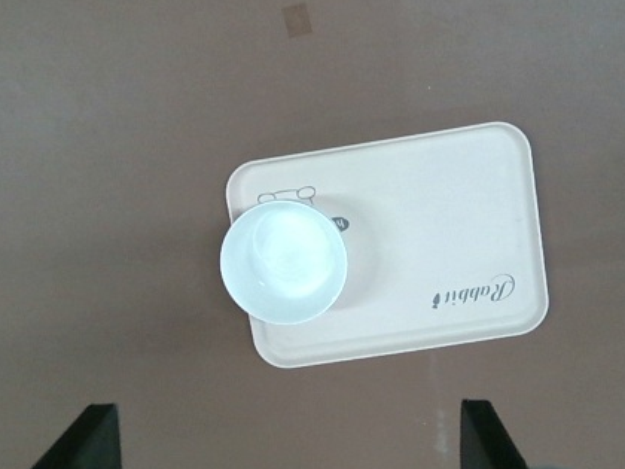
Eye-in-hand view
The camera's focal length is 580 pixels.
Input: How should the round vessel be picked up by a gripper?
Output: Grasp it gently by its rim or opposite sides, keeping it upright and avoiding disturbing what lies beneath it.
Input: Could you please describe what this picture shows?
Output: The picture shows, from above, a pale blue round cup or bowl resting on one end of a white rectangular tray with rounded corners and printed lettering, on a brown surface, with two dark gripper fingers at the bottom edge.
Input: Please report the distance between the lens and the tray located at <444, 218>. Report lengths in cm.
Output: 58.0 cm
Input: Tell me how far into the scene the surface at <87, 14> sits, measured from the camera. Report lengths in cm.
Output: 56.2 cm
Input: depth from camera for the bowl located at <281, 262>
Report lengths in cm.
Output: 58.4 cm
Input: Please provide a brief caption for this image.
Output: Pale cup on a rabbit-themed tray
